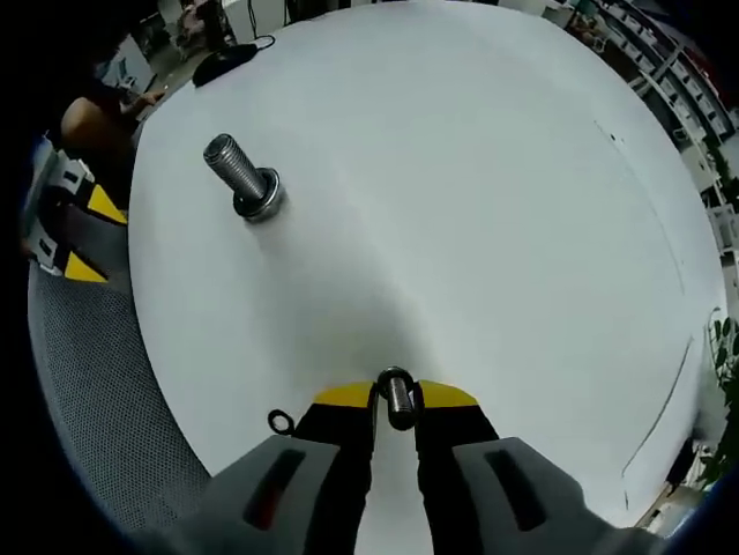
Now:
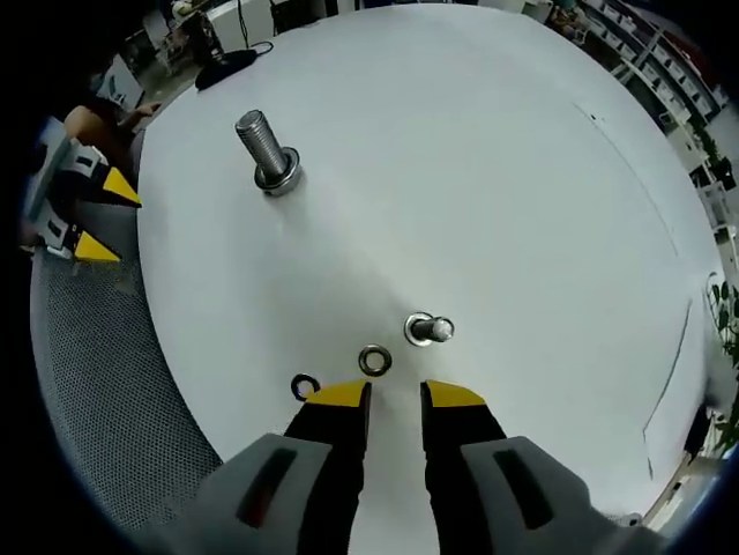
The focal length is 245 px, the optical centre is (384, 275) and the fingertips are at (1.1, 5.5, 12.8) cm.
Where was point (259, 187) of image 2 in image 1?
[238, 214]
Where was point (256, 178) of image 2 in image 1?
[235, 205]
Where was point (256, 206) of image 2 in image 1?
[238, 231]
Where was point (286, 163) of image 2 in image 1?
[266, 187]
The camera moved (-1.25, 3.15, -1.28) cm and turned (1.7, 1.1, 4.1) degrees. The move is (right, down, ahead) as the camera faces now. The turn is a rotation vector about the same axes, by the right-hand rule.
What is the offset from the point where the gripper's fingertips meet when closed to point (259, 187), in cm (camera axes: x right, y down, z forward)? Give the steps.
In image 1: (238, 214)
Lens distortion: too large to triangulate
Estimated depth ≈ 15.1 cm
Right of the camera ≈ -9.0 cm
Down from the camera ≈ -6.3 cm
Offset = (right, down, depth) - fingertips = (-9.0, -6.3, 15.1) - (1.1, 5.5, 12.8) = (-10.1, -11.8, 2.3) cm
Between the fingers? no
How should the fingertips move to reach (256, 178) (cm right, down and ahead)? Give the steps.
In image 1: (235, 205)
Lens distortion: too large to triangulate
Estimated depth ≈ 15.2 cm
Right of the camera ≈ -9.4 cm
Down from the camera ≈ -7.1 cm
Offset = (right, down, depth) - fingertips = (-9.4, -7.1, 15.2) - (1.1, 5.5, 12.8) = (-10.5, -12.6, 2.4) cm
Between the fingers? no
